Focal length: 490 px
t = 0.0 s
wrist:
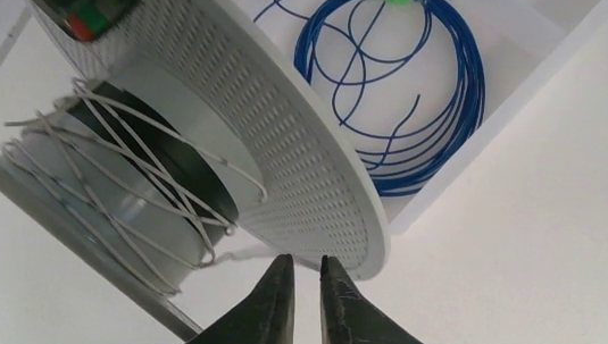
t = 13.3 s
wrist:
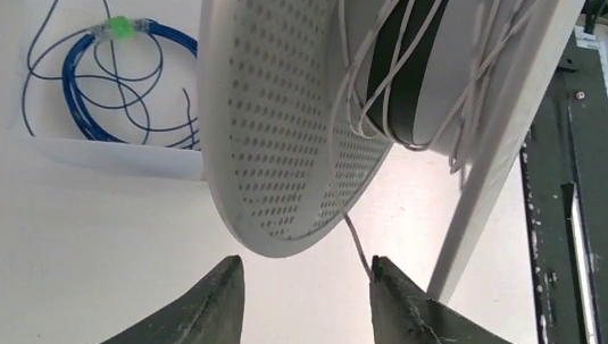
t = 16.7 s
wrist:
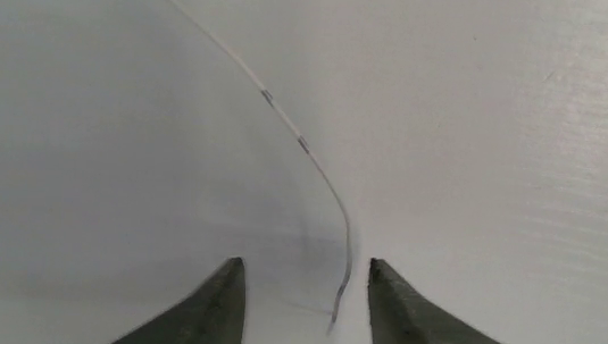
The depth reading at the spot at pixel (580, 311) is 16.1 centimetres.
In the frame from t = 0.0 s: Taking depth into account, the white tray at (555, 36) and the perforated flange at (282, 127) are 23.4 centimetres apart.
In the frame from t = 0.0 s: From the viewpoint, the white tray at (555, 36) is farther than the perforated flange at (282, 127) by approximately 15.5 centimetres.
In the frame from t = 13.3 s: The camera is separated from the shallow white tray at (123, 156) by 38.3 centimetres.
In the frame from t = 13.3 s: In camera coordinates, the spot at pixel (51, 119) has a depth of 39.1 centimetres.
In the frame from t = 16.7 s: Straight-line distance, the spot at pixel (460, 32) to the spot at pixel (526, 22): 1.7 centimetres.
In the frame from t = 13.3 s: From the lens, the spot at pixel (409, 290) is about 11.1 centimetres away.
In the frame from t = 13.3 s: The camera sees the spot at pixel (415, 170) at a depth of 45.9 centimetres.
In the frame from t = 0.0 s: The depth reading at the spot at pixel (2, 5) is 46.1 centimetres.
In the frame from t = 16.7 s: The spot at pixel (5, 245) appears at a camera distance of 18.2 centimetres.
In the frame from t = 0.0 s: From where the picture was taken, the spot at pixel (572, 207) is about 28.6 centimetres away.
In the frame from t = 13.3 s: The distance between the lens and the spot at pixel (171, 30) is 43.5 centimetres.
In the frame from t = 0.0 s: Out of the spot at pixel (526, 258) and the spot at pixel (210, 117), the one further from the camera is the spot at pixel (526, 258).
